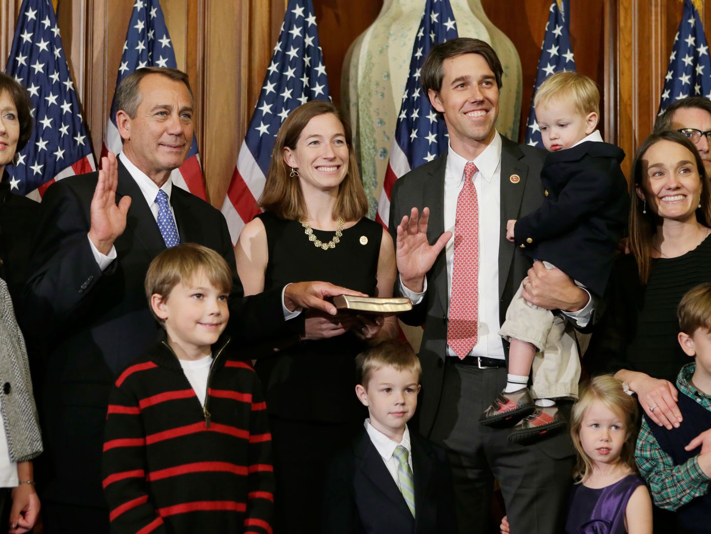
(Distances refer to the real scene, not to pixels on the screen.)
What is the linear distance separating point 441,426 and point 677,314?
954mm

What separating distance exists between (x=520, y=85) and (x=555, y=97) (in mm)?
1857

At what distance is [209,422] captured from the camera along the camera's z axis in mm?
2739

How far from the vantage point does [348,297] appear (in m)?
2.89

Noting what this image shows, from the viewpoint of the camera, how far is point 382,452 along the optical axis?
315 centimetres

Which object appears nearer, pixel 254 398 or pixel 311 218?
pixel 254 398

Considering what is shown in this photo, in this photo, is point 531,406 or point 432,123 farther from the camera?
point 432,123

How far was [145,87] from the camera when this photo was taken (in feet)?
11.1

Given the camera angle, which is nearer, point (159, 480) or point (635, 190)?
point (159, 480)

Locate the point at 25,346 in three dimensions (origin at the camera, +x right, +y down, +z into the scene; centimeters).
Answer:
(-117, 28, 317)

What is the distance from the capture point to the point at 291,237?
340cm

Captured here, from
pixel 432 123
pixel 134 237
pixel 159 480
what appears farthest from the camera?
pixel 432 123

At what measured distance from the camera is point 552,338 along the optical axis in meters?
3.21

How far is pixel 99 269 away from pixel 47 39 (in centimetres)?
203

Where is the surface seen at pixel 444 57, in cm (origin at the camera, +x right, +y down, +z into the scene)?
(36, -86, 364)

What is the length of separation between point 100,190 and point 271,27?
2.48m

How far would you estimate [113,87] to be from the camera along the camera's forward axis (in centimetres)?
477

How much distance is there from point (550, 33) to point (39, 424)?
3659 millimetres

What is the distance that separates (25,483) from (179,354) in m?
0.65

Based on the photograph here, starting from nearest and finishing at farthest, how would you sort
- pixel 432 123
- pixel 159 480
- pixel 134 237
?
pixel 159 480 < pixel 134 237 < pixel 432 123

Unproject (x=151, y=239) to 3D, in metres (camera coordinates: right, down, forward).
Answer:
(-0.73, -0.10, 3.16)

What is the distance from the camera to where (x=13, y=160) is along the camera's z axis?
363 centimetres

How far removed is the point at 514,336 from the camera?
3104 mm
